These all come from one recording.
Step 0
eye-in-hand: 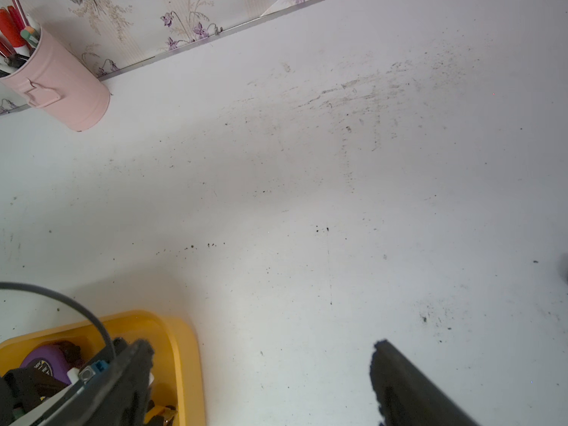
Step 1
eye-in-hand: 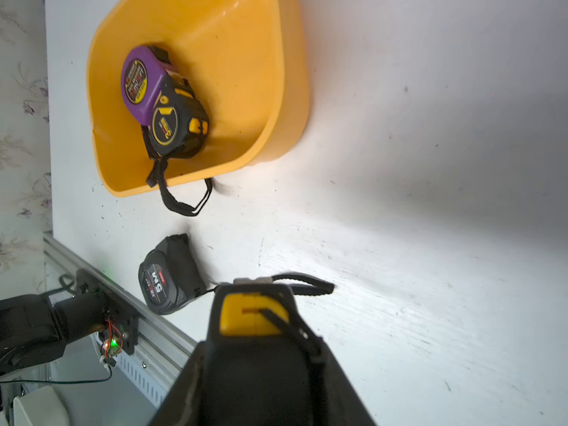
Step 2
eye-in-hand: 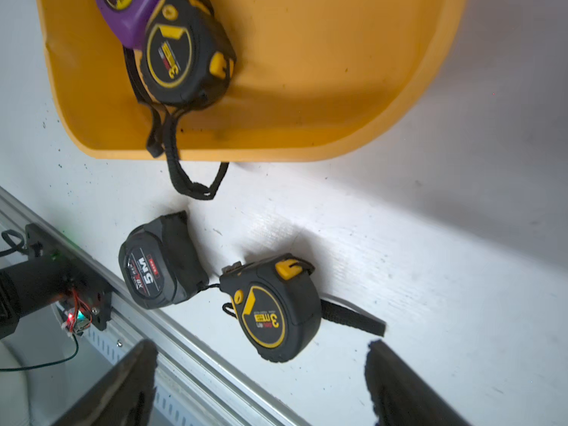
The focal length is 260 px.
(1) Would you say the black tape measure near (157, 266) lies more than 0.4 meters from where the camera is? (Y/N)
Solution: N
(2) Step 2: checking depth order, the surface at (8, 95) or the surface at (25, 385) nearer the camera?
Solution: The surface at (8, 95)
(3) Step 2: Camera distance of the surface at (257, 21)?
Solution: 0.167 meters
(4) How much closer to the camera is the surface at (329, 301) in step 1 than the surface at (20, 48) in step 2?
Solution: 0.066 meters
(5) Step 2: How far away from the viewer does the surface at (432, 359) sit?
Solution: 0.173 meters
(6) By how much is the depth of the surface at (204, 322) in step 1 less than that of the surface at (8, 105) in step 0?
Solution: 0.158 meters
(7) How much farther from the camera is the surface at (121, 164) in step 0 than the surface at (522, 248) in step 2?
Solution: 0.222 meters
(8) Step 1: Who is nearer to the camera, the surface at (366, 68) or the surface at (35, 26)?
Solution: The surface at (366, 68)
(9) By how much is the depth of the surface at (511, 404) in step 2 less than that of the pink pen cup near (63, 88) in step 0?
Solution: 0.172 meters
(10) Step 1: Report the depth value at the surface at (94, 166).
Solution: 0.394 meters
